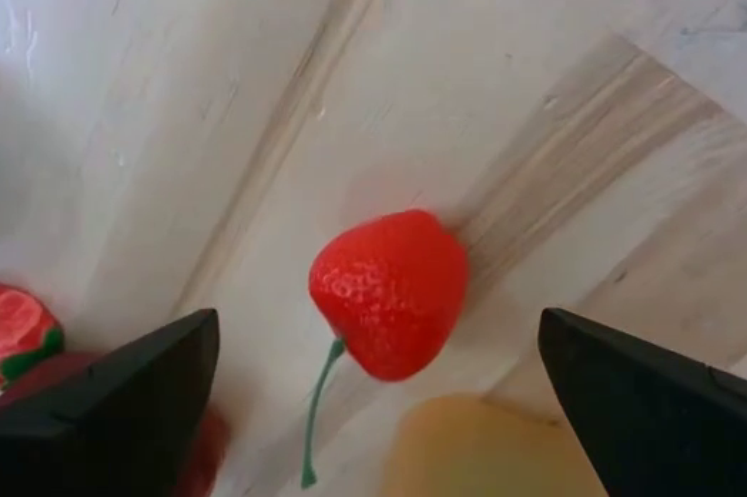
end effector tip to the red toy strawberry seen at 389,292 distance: 0.009 m
